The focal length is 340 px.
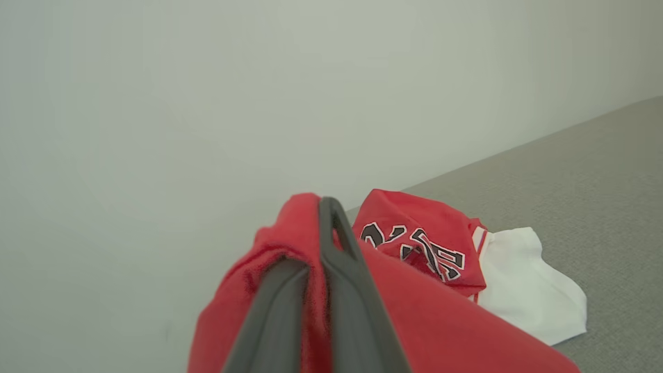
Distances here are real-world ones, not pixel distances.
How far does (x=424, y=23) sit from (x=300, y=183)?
400 mm

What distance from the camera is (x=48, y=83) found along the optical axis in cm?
49.8

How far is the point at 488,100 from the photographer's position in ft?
2.664

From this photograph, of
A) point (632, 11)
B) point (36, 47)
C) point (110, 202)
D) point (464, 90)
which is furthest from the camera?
point (632, 11)

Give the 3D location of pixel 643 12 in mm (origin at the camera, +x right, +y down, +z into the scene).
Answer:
(789, -442, 920)

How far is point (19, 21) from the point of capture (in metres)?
0.463

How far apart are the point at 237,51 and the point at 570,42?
777 millimetres

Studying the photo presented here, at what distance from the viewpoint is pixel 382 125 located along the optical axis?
0.729 metres

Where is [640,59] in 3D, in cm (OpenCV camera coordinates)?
(81.4, -33.6, 96.2)

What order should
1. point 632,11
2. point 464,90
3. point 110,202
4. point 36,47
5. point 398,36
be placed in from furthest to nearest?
point 632,11
point 464,90
point 398,36
point 110,202
point 36,47

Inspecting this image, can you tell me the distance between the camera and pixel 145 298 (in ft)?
2.103

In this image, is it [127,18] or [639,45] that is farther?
[639,45]

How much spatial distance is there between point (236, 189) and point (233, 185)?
0.036 ft

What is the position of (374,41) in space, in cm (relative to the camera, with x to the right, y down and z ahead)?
(8.0, -27.9, 67.7)

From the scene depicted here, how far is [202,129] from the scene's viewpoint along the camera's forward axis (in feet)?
1.969

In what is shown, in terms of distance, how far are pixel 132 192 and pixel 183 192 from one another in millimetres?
88

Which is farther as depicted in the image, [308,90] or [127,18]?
[308,90]

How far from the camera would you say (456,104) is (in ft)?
2.567

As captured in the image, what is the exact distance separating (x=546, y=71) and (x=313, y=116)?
0.581m

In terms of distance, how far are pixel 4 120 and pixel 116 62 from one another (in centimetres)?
19.7

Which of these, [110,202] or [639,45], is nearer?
[110,202]

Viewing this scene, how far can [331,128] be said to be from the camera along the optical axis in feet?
2.268

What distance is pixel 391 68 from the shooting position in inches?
27.69
